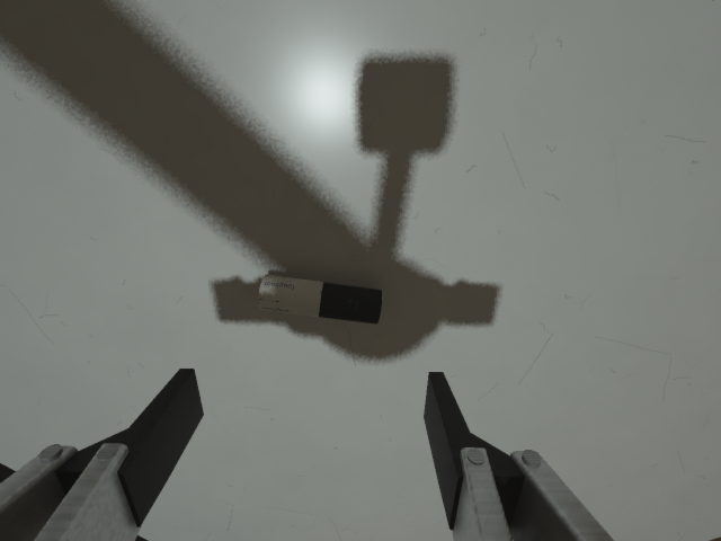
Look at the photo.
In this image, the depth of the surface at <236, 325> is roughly 22.2 centimetres.
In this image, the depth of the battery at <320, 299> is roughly 19.2 centimetres.
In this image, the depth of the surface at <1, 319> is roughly 22.0 centimetres.
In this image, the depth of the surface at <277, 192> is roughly 18.5 centimetres.
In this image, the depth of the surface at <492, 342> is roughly 22.9 centimetres.
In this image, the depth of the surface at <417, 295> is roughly 21.3 centimetres.
